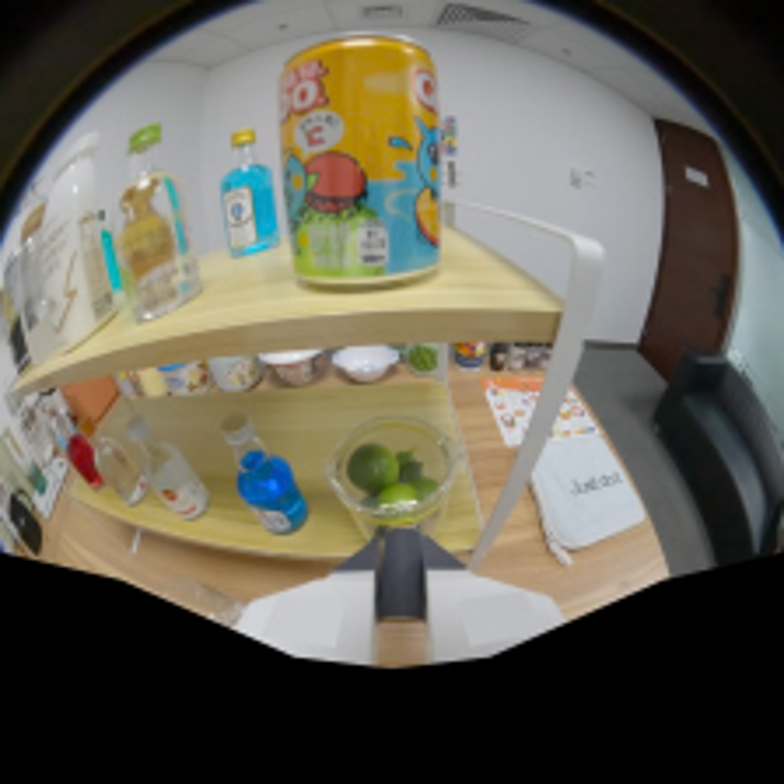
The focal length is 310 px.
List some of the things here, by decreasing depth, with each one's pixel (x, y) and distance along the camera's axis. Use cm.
white bowl: [358, 362]; 61.3 cm
white bowl: [302, 365]; 54.4 cm
white drawstring bag: [582, 491]; 36.1 cm
clear glass bottle: [169, 474]; 17.1 cm
clear glass bottle: [267, 484]; 17.0 cm
clear glass bottle: [246, 194]; 14.7 cm

